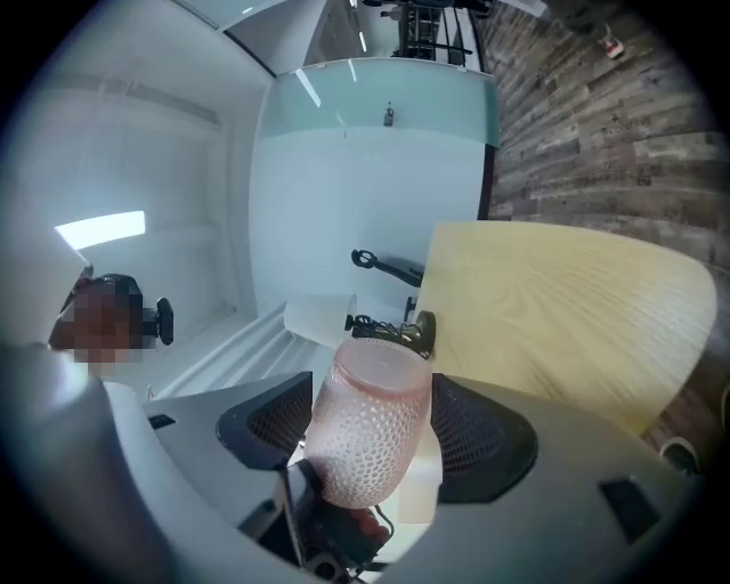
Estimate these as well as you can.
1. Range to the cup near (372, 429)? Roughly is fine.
around 7 centimeters
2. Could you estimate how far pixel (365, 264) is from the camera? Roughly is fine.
around 133 centimeters
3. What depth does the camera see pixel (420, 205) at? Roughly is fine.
around 134 centimeters
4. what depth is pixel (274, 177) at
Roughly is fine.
around 143 centimeters
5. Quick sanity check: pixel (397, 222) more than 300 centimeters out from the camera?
no
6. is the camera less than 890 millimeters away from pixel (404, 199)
no
